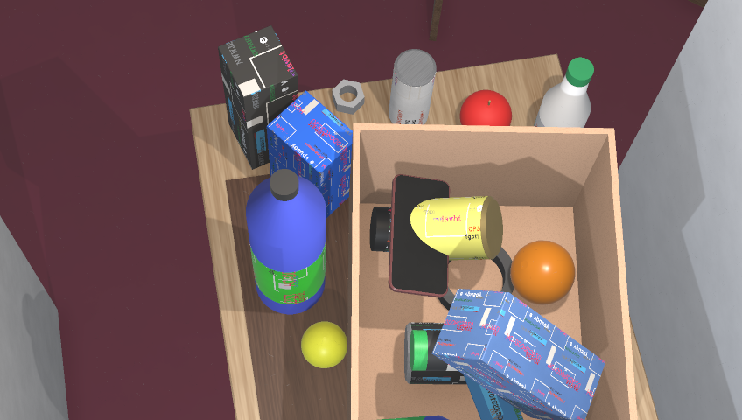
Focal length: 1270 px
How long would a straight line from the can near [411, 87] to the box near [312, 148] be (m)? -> The distance is about 0.16 m.
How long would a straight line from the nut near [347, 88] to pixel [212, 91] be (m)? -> The distance is about 0.88 m.
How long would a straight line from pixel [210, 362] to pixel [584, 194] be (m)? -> The distance is about 0.97 m.
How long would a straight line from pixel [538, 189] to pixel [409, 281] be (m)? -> The distance is about 0.25 m.
